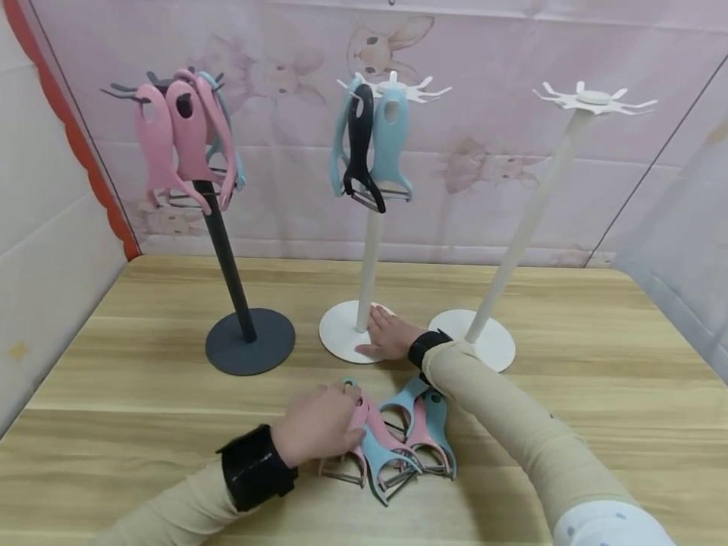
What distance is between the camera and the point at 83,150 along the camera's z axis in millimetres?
547

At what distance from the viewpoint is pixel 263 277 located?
0.691m

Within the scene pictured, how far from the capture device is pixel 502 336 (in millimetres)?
601

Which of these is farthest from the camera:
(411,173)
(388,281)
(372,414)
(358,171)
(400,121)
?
(388,281)

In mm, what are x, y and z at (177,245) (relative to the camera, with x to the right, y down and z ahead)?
(-368, -60, 701)

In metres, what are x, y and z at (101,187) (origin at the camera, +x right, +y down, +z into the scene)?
(-0.445, -0.161, 0.594)

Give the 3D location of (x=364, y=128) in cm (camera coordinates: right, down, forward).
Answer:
(0.0, -14.1, 32.3)

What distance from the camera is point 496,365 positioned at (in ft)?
1.848

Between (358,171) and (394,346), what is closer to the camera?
(358,171)

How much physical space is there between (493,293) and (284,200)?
1.300 ft

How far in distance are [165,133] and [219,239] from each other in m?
0.153

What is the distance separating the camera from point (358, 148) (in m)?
0.339

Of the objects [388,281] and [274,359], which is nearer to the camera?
[274,359]

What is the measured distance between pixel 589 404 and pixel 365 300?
34.5 cm

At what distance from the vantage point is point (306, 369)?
541 mm

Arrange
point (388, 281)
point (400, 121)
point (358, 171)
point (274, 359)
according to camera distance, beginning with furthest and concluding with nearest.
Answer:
point (388, 281), point (274, 359), point (358, 171), point (400, 121)

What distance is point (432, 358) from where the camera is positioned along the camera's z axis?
444mm

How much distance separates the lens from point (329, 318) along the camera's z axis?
606 mm

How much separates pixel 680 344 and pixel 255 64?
81.7 cm

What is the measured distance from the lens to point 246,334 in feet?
1.823

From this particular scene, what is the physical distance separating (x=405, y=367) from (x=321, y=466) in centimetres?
19.5

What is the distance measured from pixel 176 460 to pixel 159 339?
20.9 centimetres

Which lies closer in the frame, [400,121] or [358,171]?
[400,121]
